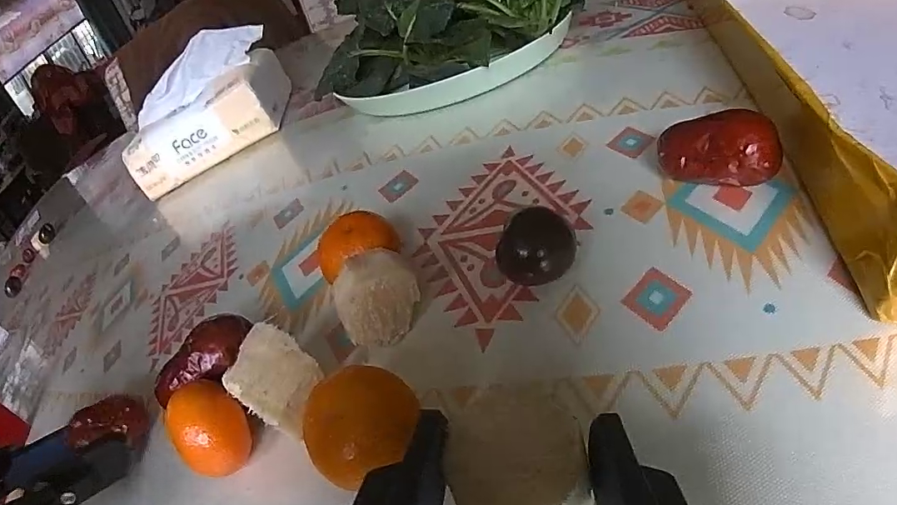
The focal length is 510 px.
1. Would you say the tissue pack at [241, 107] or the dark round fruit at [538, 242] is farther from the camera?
tissue pack
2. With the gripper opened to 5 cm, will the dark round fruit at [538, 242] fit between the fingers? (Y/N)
Y
